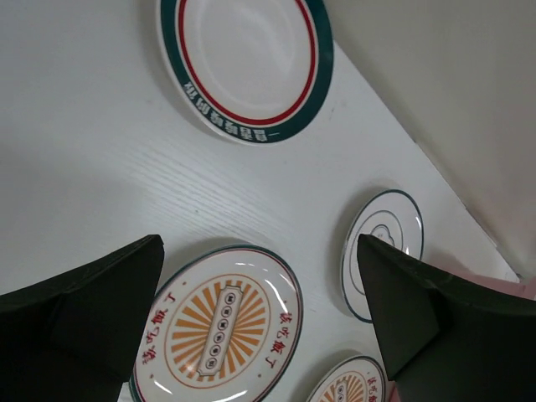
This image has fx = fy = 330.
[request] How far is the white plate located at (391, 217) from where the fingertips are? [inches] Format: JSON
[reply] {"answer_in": 13.5}
